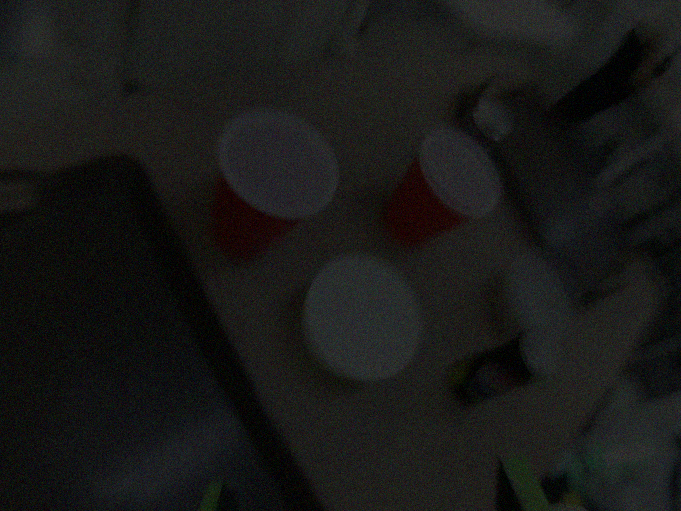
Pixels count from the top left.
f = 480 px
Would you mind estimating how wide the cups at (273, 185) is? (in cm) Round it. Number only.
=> 9
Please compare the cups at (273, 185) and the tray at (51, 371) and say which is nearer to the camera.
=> tray
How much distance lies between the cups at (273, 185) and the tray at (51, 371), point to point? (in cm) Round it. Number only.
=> 23
